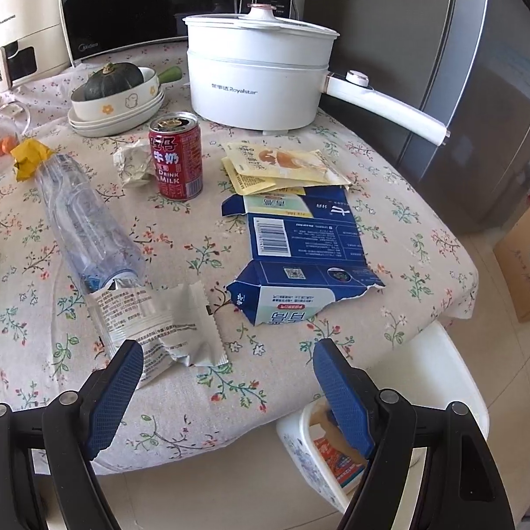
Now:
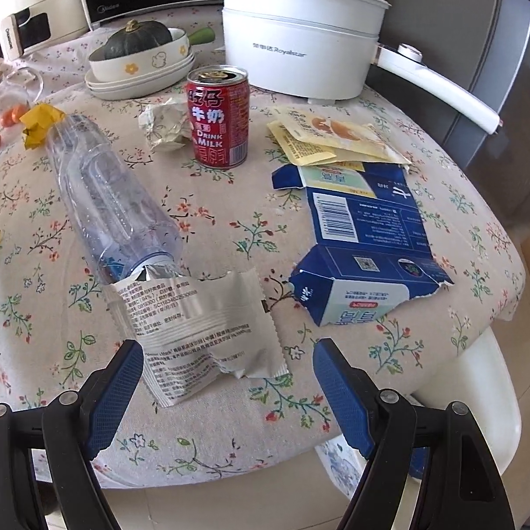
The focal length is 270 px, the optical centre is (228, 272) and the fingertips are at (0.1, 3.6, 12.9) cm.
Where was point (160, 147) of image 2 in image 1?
[130, 184]
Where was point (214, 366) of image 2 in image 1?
[167, 355]
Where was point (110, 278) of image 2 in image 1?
[89, 289]
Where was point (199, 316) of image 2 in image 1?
[153, 315]
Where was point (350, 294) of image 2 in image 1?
[277, 298]
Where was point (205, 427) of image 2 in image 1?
[162, 406]
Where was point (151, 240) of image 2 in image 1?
[121, 260]
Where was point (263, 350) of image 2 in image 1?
[205, 343]
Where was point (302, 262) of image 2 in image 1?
[240, 275]
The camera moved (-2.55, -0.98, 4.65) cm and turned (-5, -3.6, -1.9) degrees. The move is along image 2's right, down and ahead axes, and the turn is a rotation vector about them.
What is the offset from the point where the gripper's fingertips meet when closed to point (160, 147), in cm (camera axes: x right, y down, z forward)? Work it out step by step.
In image 1: (130, 184)
Lens distortion: too large to triangulate
Depth by eye ≈ 21.9 cm
Right of the camera ≈ -6.2 cm
Down from the camera ≈ -11.2 cm
Offset = (right, down, depth) − fingertips = (-6.2, -11.2, 21.9) − (0.1, 3.6, 12.9) = (-6.3, -14.8, 9.0) cm
If I closed now, would that point be between the fingertips? no
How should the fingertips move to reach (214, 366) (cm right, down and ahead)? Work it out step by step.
In image 1: (167, 355)
Lens distortion: small
Corrected for the turn = (167, 355) rotated by (5, 3.6, 1.9) degrees = (184, 327)
Parallax in y = 327 − 366 = -39 px
Pixels from centre = 327 − 272 = 55 px
Depth = (focal length × move down − pixels from centre × move ahead) ÷ parallax = (270 × (-0.98) − 55 × 4.65) ÷ (-39) = (-264.6 − 255.75) ÷ (-39) = -520.35 ÷ (-39) = 13.3 cm
Right of the camera ≈ -0.7 cm
Down from the camera ≈ 4.9 cm
Offset = (right, down, depth) − fingertips = (-0.7, 4.9, 13.3) − (0.1, 3.6, 12.9) = (-0.8, 1.3, 0.4) cm
If I closed now, would that point be between the fingertips? maybe
